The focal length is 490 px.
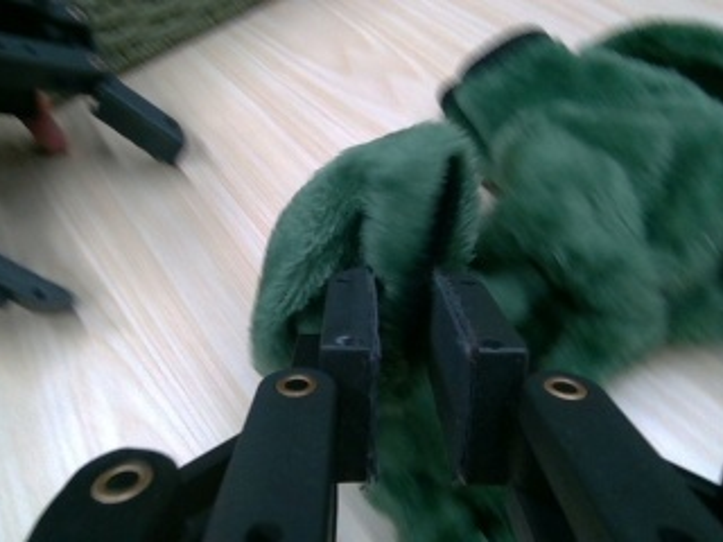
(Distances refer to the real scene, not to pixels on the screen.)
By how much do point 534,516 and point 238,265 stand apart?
0.497 ft

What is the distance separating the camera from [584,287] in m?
0.137

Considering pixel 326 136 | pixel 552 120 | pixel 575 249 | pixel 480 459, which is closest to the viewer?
pixel 480 459

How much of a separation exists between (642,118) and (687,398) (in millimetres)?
86

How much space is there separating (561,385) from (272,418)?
41 millimetres

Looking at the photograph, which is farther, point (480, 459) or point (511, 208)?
point (511, 208)

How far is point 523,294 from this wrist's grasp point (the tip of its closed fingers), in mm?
53

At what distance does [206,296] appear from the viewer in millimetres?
188

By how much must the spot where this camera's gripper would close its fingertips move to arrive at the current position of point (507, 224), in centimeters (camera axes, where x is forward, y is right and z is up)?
(3.6, 3.7, 2.0)

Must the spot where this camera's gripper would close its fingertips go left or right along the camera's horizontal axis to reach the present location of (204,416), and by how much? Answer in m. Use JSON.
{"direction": "left", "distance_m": 0.059}

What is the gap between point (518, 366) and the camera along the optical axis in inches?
2.83

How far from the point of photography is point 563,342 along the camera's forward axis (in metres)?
0.140

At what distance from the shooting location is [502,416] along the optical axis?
7.4 cm

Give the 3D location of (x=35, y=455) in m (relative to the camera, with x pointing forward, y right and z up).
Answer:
(0.162, -0.110, -0.062)

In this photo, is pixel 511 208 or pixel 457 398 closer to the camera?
pixel 457 398

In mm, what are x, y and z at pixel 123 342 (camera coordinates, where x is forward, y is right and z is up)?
(182, -89, -27)

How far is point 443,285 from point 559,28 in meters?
0.226

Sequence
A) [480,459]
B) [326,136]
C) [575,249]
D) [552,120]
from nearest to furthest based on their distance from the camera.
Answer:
[480,459]
[575,249]
[552,120]
[326,136]

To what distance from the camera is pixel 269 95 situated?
0.820 feet

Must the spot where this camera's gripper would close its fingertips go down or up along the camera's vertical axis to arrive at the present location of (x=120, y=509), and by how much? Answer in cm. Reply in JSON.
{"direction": "down", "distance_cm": 1.9}

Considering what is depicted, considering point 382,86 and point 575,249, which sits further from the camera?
point 382,86

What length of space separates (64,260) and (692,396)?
23.9 cm

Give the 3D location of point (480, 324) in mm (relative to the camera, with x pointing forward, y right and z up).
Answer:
(78, 19, -8)

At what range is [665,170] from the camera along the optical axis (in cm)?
14.0

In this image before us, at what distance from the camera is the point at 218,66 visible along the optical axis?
270 millimetres

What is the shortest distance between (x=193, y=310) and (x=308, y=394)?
5.22 inches

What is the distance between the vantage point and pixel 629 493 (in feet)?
0.163
